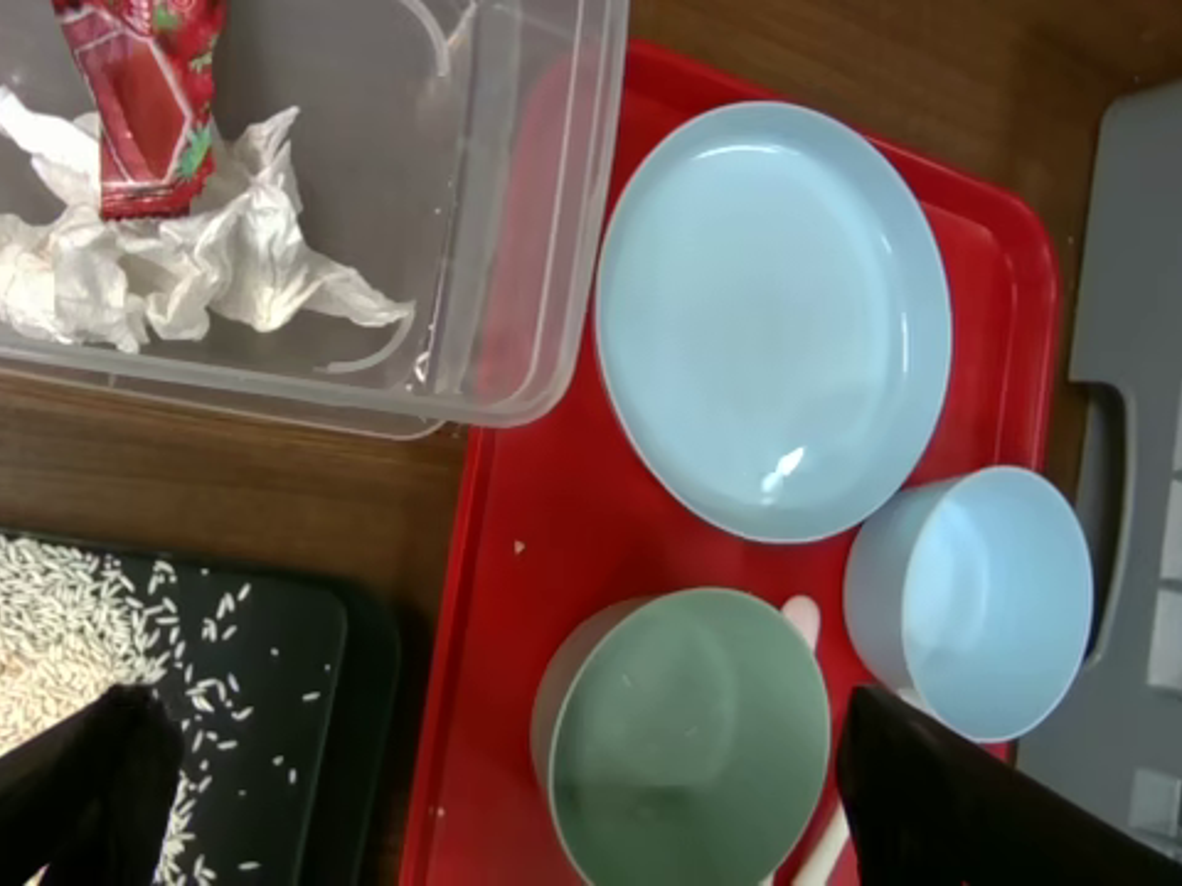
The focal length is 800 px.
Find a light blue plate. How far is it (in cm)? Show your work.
Location: (771, 296)
Endpoints: (773, 104), (773, 540)
Span in pixels = 540 − 104 = 436 px
Actual span ≈ 18.4 cm
Depth = focal length × actual span ÷ span in pixels = 800 × 18.4 ÷ 436 = 33.8 cm
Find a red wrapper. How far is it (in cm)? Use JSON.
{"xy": [144, 40], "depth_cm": 23.0}
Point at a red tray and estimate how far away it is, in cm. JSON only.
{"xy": [574, 540], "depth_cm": 32.1}
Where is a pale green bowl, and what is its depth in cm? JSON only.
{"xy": [680, 734], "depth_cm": 33.4}
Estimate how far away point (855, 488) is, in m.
0.353
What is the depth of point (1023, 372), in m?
0.406
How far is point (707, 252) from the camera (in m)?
0.342
